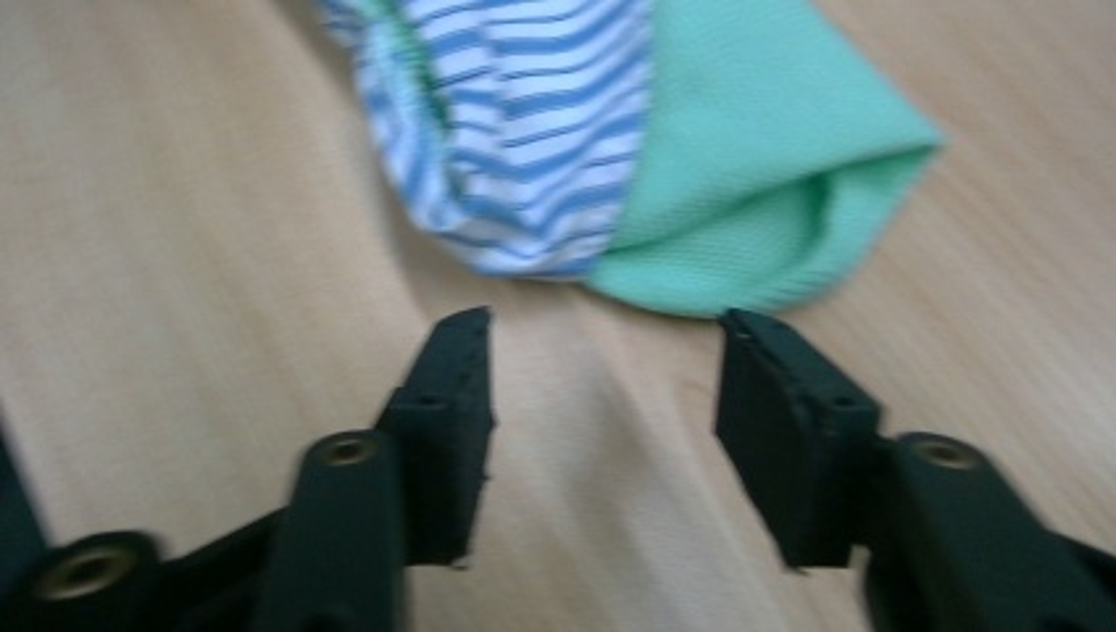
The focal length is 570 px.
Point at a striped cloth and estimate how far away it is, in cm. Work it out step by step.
Location: (506, 82)
Edge pixels: (375, 139), (640, 139)
Size in the image = 640 - 375 = 265 px
Physical size ≈ 6.2 cm
Distance = focal length · physical size / size in the image = 570 · 6.2 / 265 = 13.3 cm
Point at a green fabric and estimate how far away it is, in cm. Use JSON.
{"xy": [788, 146], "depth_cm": 14.8}
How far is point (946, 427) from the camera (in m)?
0.150
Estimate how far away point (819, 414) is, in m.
0.072
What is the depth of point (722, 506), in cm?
13.5
